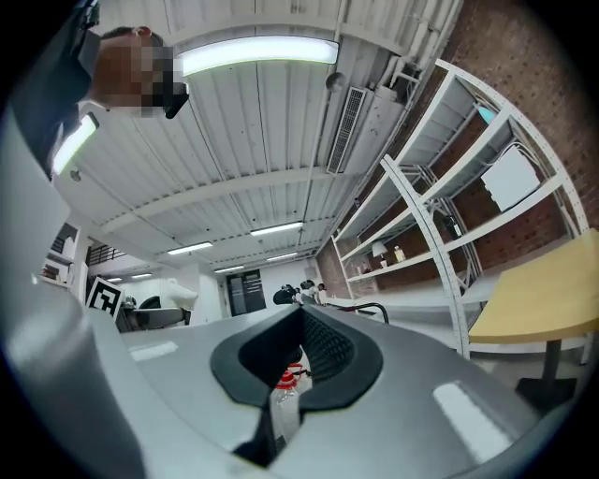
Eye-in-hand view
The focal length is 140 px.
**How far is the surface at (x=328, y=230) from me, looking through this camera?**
179.5 in

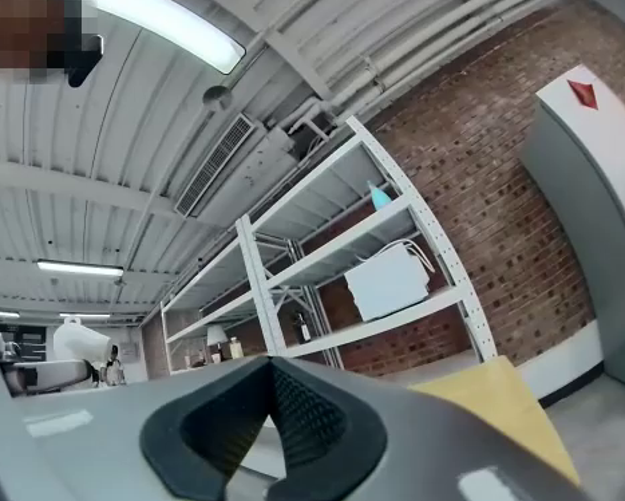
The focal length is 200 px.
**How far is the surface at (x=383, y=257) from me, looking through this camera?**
33.4 in

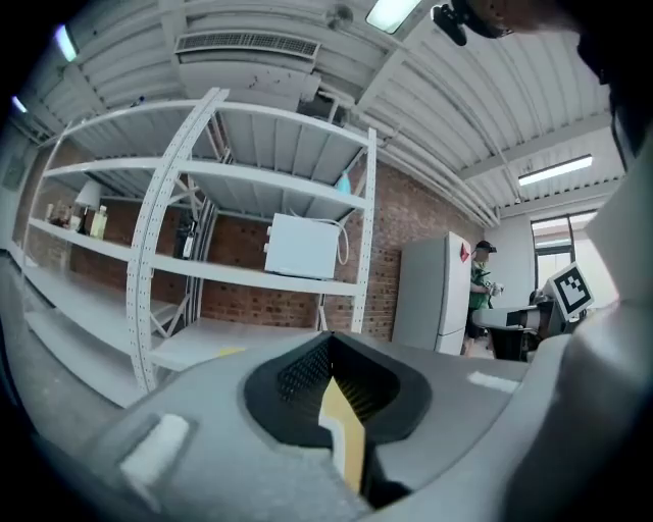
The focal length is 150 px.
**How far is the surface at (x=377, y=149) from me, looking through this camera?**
54.2 in

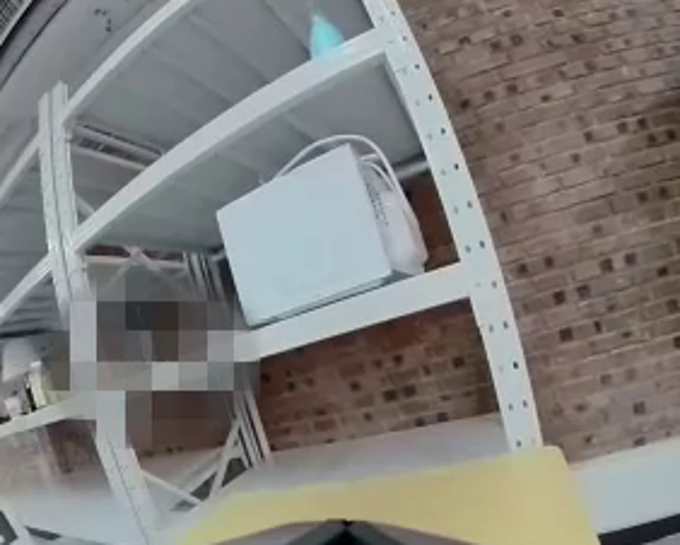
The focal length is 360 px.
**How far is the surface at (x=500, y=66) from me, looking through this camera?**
43.3 in

